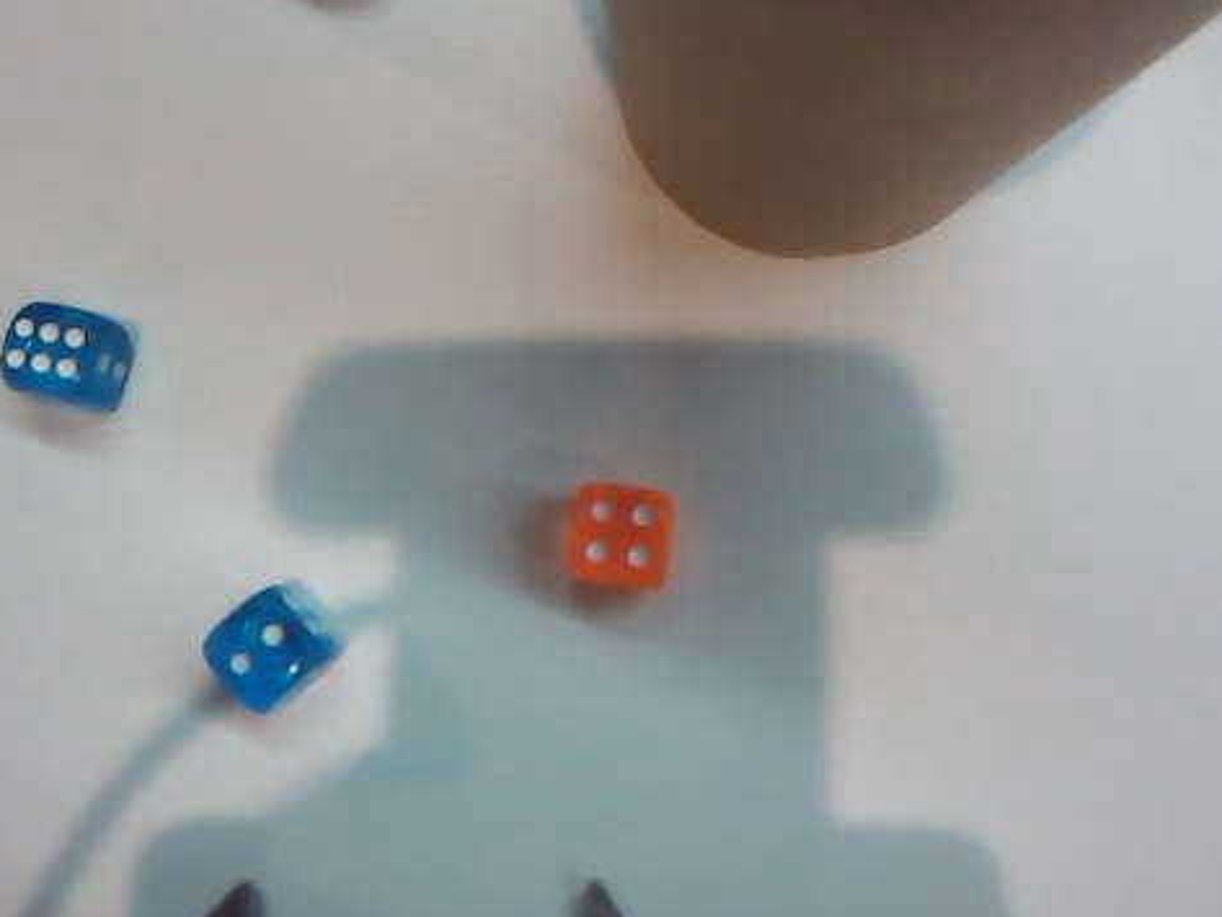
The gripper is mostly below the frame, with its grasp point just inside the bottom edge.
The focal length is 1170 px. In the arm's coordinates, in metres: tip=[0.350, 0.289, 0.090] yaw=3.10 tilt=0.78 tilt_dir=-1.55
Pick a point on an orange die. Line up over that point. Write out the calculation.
Orange die: at (621, 520)
Spot straight below the gripper: (484, 821)
Gap right in the image ≈ 0.017 m
Gap up in the image ≈ 0.035 m
Image right, in the arm's axes = (cos(yaw), sin(yaw)) = (cos(3.10), sin(3.10)) = (-0.999, 0.042)
Image up, in the arm's axes = (-sin(yaw), cos(yaw)) = (-0.042, -0.999)
Move = gap right × image right + gap up × image up = 0.017 × (-0.999, 0.042) + 0.035 × (-0.042, -0.999) = (-0.018, -0.034) m
Target = tip + move = (0.350, 0.289) + (-0.018, -0.034) = (0.332, 0.255) m
Length of the move = √((-0.018)² + (-0.034)²) = 0.038 m
Lined up before moving (within 0.02 m)? 0.038 ≥ 0.02, so no
